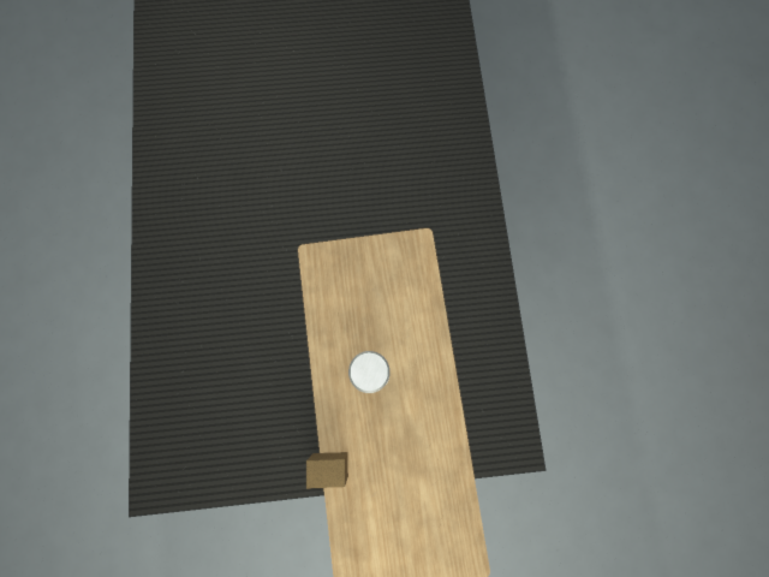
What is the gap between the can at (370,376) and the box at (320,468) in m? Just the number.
0.12
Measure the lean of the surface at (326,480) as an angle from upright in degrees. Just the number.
90
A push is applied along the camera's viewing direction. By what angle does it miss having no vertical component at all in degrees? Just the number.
78
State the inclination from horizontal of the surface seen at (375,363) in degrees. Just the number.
1
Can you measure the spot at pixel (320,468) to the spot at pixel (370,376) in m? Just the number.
0.18
